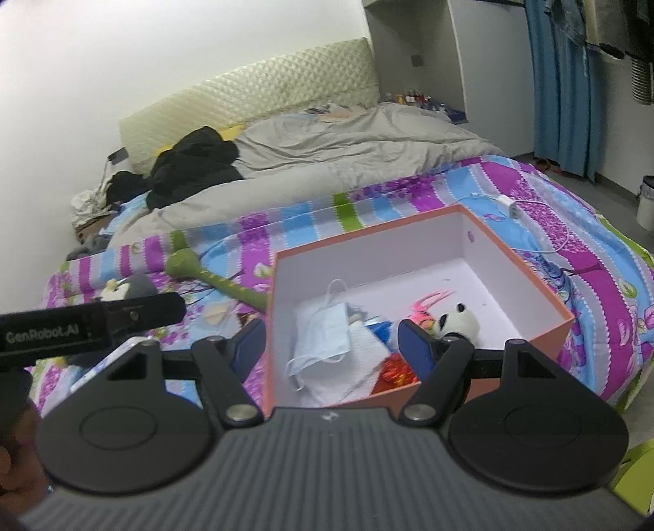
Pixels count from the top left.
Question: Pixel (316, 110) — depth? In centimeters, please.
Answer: 130.8

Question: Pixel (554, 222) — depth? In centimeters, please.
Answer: 53.7

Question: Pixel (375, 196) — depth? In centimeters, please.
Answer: 77.7

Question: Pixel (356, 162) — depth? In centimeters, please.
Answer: 90.0

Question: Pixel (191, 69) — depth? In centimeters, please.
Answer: 160.9

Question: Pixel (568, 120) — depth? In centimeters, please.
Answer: 148.5

